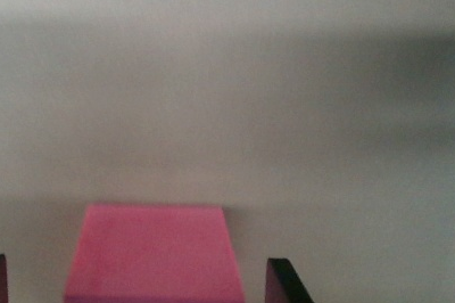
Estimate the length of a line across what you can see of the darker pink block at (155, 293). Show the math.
Physical size ≈ 5.8 cm
Endpoints: (65, 293), (243, 293)
Size in the image = 243 − 65 = 178 px
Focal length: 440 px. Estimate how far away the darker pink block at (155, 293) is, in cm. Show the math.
Depth = focal length × physical size ÷ size in the image = 440 × 5.8 ÷ 178 = 14.3 cm
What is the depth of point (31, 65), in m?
0.178
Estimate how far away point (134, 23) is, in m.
0.173
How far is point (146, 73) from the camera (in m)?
0.179
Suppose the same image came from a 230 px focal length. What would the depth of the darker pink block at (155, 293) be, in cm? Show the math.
Depth = focal length × physical size ÷ size in the image = 230 × 5.8 ÷ 178 = 7.5 cm
